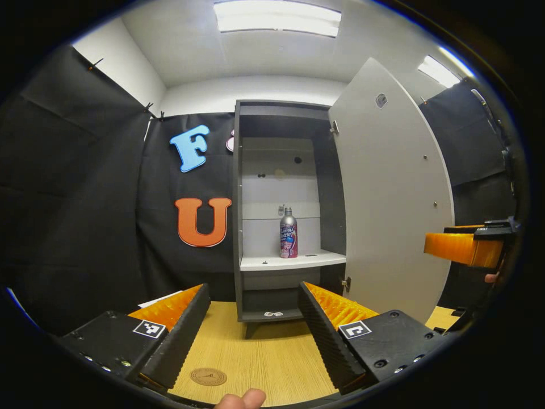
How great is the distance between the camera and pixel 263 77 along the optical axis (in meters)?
1.619

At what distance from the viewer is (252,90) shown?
1566 millimetres

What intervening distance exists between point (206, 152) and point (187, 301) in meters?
1.071

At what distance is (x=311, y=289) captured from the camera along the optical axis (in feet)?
0.442

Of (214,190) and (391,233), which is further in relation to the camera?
(214,190)

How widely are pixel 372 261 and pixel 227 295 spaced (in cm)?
73.5

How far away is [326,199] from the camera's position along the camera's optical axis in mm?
701

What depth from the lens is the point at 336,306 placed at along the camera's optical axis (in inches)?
4.06

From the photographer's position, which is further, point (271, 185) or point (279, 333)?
point (271, 185)

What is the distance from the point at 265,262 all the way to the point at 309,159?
22.45 inches

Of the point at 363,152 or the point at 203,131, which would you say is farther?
the point at 203,131

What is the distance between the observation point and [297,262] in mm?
487

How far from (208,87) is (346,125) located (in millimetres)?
1890

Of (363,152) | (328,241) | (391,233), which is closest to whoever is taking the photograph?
(391,233)

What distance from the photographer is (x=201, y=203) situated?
0.907m

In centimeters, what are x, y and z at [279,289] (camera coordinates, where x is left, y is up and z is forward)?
(-3.3, -40.4, 68.8)

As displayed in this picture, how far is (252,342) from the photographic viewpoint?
0.433m

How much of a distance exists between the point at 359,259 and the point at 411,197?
0.250m

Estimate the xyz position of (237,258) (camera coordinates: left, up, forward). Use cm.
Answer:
(9.1, -16.3, 45.4)

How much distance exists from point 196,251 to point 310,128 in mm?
848

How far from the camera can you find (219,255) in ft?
2.752

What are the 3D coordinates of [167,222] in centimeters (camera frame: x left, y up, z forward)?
(55.4, -11.2, 84.6)

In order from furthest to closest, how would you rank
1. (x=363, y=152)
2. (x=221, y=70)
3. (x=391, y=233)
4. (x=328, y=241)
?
1. (x=221, y=70)
2. (x=328, y=241)
3. (x=363, y=152)
4. (x=391, y=233)
